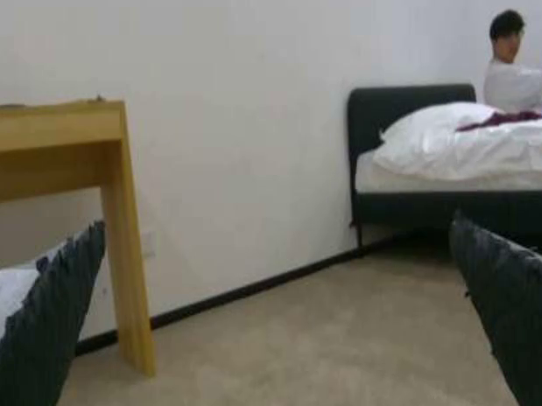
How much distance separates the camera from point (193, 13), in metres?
2.178 m.
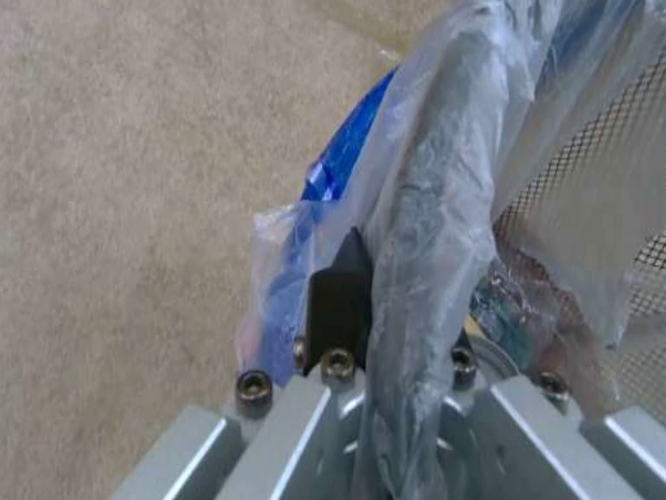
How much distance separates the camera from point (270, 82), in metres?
0.586 m.
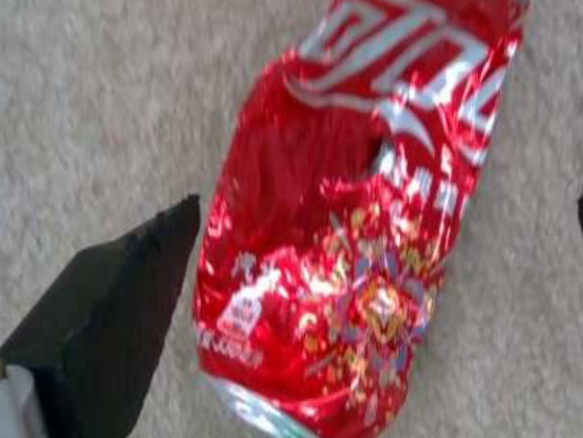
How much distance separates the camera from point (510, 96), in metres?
0.146 m.
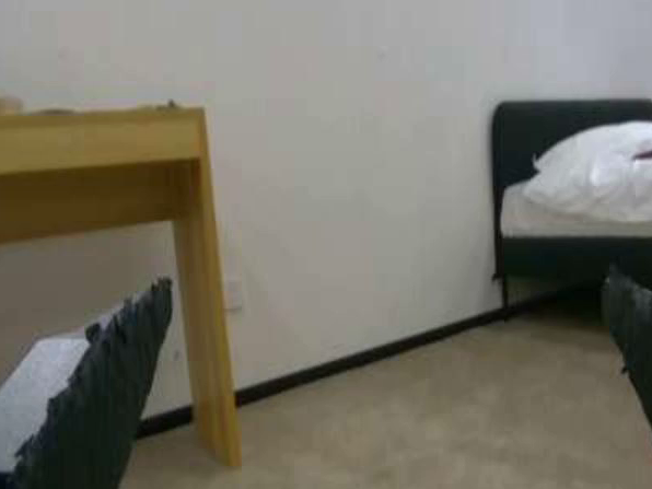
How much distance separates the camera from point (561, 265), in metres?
2.387 m.
